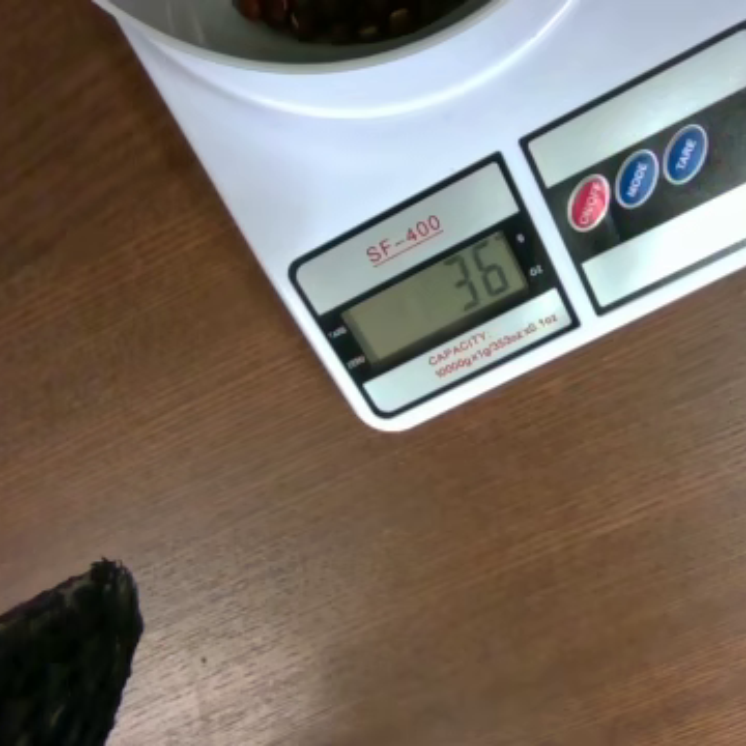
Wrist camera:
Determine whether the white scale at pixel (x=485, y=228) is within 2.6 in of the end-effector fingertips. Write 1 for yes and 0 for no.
0
